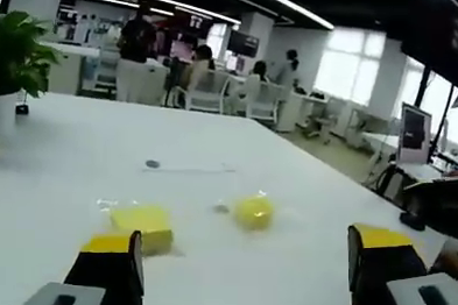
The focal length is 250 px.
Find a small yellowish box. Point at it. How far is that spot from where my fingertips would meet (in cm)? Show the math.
Where the fingertips would meet: at (239, 213), depth ≈ 12.4 cm
Small yellowish box: at (254, 211), depth ≈ 45.7 cm
Forward = object depth − fingertip depth = 45.7 − 12.4 = 33.3 cm
Right of the fingertips ≈ 2.2 cm
Down from the fingertips ≈ 13.1 cm
Distance = √(forward² + right² + down²) = √(33.3² + 2.2² + 13.1²) = 35.9 cm
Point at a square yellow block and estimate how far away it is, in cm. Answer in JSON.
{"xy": [150, 219], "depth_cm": 34.6}
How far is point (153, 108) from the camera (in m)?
1.098
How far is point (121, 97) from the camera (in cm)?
270.0
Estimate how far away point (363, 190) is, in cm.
78.1
